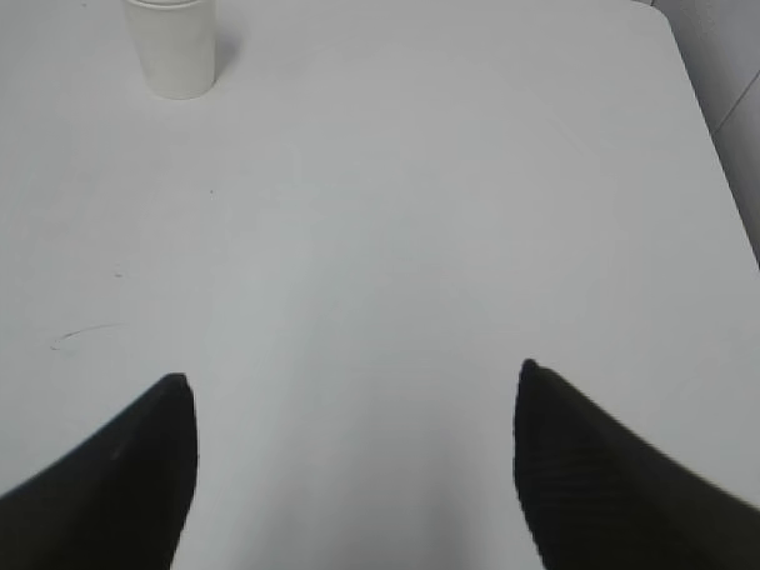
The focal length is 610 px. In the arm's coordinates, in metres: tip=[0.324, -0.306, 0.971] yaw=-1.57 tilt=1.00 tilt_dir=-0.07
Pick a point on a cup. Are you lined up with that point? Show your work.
Cup: pixel (174, 46)
Spot straight below the gripper: (304, 565)
Gap right in the image ~ -0.103 m
Gap up in the image ~ 0.333 m
Image right, in the arm's axes = (cos(yaw), sin(yaw)) = (cos(-1.57), sin(-1.57)) = (0.001, -1.000)
Image up, in the arm's axes = (-sin(yaw), cos(yaw)) = (1.000, 0.001)
Move = gap right * image right + gap up * image up = -0.103 * (0.001, -1.000) + 0.333 * (1.000, 0.001) = (0.333, 0.103) m
New position = tip + move = (0.324, -0.306) + (0.333, 0.103) = (0.657, -0.203) m
Length of the move = sqrt(0.333**2 + 0.103**2) = 0.349 m
Lined up (within 0.02 m)? 0.349 >= 0.02, so no
